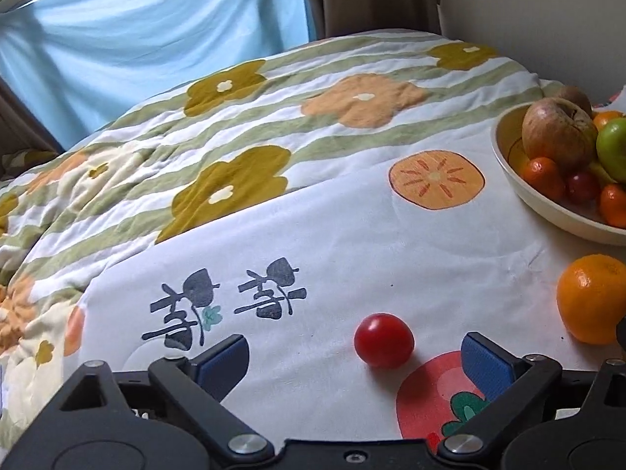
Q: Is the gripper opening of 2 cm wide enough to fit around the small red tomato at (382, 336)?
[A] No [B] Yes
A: A
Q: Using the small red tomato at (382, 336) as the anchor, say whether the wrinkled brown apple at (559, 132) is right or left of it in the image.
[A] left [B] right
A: B
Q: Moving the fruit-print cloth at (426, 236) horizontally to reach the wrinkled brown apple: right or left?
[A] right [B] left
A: A
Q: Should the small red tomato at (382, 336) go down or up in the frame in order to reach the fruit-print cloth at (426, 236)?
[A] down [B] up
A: B
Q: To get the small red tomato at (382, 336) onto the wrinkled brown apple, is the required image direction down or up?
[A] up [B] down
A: A
